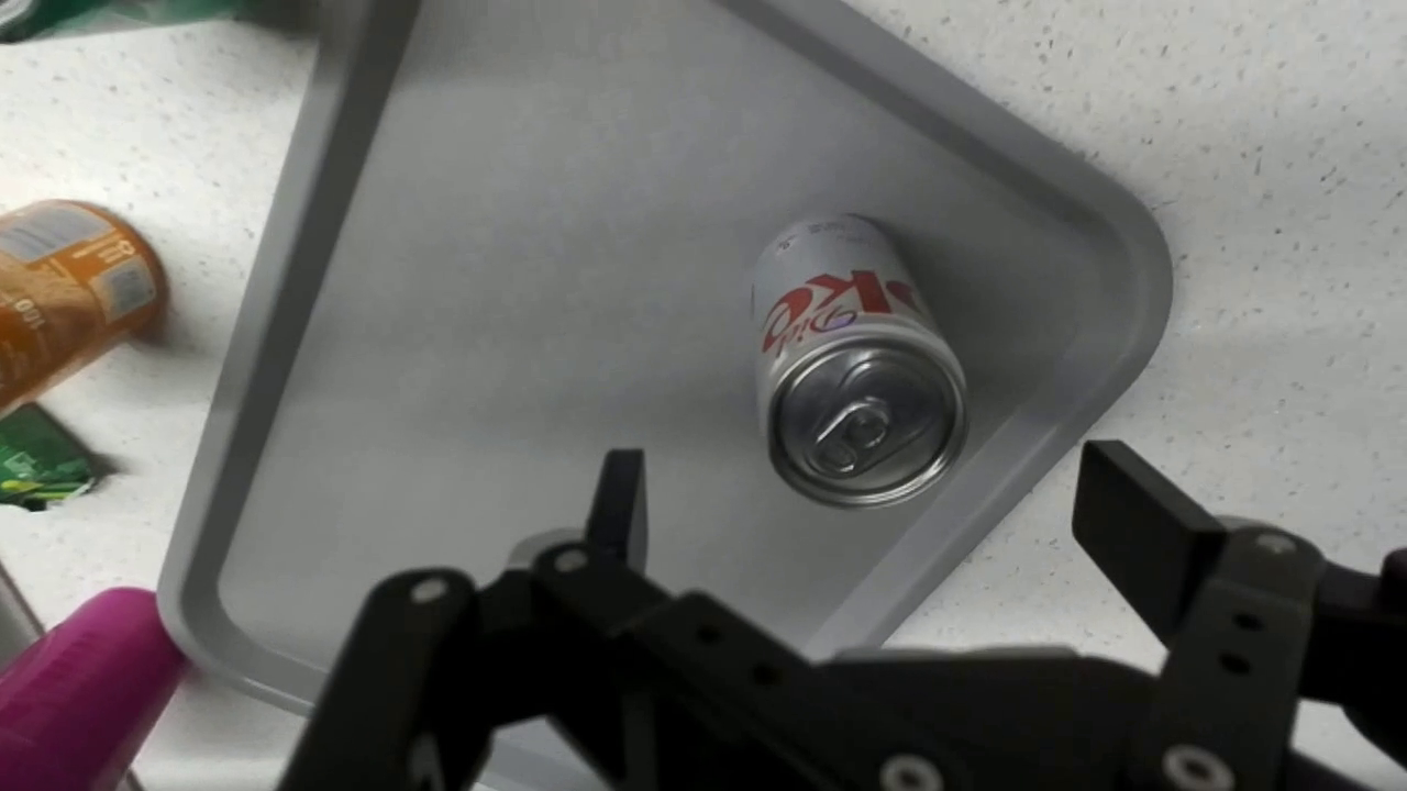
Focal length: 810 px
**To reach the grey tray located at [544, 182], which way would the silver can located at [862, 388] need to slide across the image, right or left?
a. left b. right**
a

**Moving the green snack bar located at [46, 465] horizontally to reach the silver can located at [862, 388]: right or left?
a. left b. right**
b

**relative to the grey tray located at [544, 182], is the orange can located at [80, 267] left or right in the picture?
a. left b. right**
a

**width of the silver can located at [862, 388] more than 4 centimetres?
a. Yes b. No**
a

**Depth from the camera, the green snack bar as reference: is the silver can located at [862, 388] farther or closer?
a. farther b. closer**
b

